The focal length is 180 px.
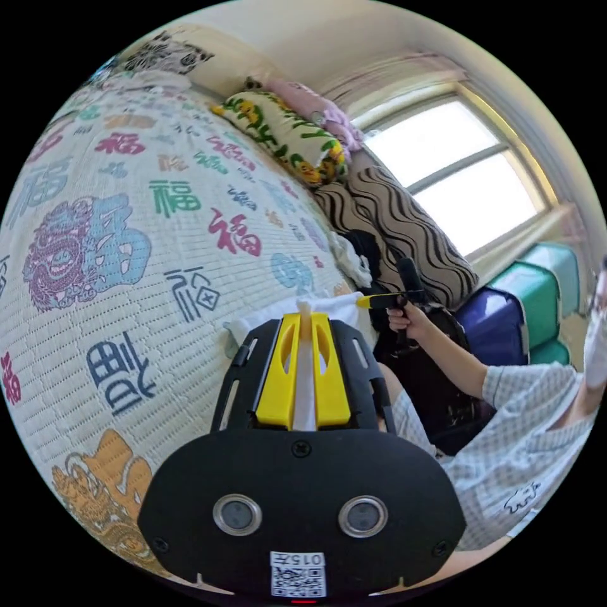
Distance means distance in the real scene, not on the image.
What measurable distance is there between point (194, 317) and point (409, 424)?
535mm

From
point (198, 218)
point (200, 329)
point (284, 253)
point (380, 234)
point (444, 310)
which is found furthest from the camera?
point (380, 234)

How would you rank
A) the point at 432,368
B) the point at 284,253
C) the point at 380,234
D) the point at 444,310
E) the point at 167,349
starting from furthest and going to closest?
1. the point at 380,234
2. the point at 444,310
3. the point at 432,368
4. the point at 284,253
5. the point at 167,349

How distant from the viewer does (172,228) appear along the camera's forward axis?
204mm

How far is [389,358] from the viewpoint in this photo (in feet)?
2.555

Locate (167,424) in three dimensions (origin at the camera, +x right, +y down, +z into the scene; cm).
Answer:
(-13.7, 11.4, 11.8)

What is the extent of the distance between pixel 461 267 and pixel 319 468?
48.35 inches

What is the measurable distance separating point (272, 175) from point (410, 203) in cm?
83.5

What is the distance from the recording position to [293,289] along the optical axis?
0.379m

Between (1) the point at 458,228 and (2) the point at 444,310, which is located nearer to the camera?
(2) the point at 444,310

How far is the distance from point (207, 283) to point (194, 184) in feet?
0.792

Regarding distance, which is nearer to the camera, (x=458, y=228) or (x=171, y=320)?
(x=171, y=320)

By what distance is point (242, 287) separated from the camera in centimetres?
27.1

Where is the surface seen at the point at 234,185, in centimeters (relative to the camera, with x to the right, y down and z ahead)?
(-18.7, -31.7, 36.8)

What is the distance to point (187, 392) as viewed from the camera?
0.150 meters

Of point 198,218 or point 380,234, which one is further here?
point 380,234

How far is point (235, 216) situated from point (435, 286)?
106.4cm

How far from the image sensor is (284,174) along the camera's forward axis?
0.808 m

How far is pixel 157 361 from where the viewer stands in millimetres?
137

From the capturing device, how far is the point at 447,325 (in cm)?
69.4

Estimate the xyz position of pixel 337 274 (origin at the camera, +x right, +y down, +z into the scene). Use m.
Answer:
(0.116, -0.131, 0.651)

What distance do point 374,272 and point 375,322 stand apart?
28.6 centimetres

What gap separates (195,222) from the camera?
0.792 feet
